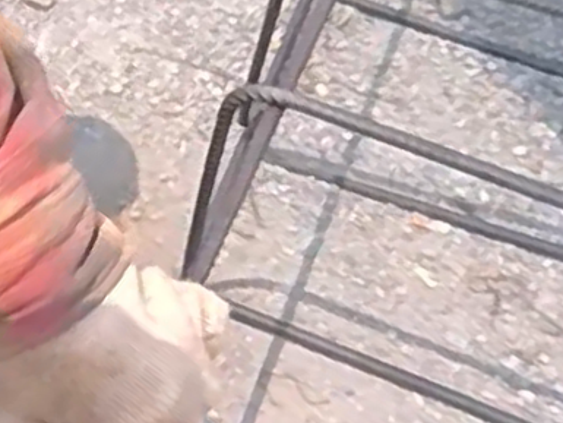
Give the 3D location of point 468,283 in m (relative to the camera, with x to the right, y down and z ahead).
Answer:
(0.150, 0.059, 0.805)

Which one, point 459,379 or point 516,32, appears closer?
point 459,379

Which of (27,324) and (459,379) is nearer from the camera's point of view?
(27,324)

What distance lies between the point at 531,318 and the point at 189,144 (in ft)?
1.029

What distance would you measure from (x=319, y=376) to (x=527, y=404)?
0.158 metres

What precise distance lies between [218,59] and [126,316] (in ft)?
1.769

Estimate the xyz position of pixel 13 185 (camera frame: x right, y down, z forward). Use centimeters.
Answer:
(-10.2, -1.0, 35.3)

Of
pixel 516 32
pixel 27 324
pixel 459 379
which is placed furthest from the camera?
pixel 516 32

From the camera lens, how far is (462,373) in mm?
748

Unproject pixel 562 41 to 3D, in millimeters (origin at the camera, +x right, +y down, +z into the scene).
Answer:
(266, -163, 967)

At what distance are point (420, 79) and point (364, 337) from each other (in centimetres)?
28.7

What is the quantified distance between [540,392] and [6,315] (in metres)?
0.506

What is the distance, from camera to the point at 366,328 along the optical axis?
0.758 m

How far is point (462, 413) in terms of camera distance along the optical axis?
730 mm

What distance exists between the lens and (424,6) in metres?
0.972

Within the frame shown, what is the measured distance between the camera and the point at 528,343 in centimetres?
78.5

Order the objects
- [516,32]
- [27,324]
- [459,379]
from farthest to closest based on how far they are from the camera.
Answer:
1. [516,32]
2. [459,379]
3. [27,324]

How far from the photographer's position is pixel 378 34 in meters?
0.946

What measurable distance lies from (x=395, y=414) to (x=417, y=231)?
0.554ft

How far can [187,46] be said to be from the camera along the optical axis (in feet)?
2.923

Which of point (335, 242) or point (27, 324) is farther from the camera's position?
point (335, 242)

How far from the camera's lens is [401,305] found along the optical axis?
0.777 meters

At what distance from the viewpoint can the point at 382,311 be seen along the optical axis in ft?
2.527
